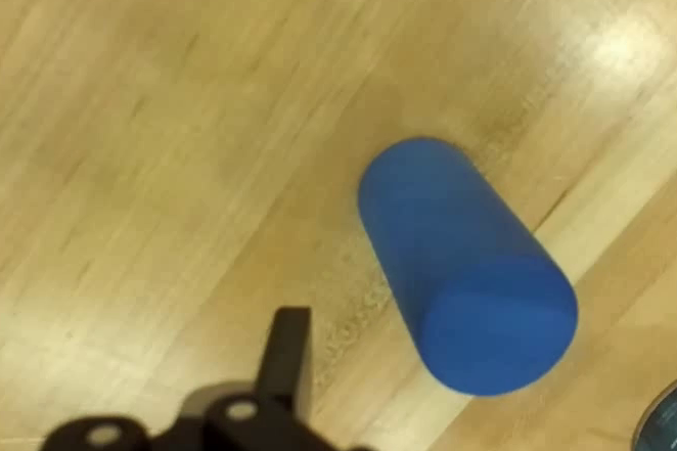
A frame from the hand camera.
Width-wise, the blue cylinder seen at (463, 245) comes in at 1.4 inches.
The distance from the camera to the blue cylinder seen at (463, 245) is 6.6 inches.
